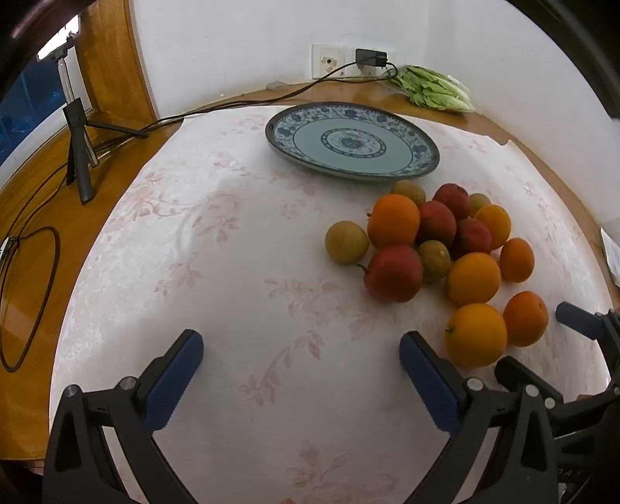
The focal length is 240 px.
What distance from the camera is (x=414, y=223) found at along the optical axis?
4.81 inches

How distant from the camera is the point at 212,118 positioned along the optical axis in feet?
0.919

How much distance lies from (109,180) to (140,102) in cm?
16.2

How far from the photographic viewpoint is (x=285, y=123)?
22.7cm

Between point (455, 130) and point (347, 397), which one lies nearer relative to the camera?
point (347, 397)

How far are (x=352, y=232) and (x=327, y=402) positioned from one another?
8.8 centimetres

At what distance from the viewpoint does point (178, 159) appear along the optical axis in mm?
214

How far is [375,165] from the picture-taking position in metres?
0.192

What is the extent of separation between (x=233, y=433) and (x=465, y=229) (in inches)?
6.90

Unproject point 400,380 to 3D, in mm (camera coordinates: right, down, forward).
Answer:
(50, 57, 101)

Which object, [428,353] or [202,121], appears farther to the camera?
[202,121]

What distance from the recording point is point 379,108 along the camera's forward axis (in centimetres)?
31.4

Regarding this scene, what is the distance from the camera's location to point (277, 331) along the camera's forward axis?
11.6 centimetres

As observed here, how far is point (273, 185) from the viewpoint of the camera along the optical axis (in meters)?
0.180

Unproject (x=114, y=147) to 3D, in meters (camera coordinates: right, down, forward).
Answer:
(-0.324, -0.204, 0.281)

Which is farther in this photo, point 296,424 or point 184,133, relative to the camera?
point 184,133

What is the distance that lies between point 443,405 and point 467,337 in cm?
4.4
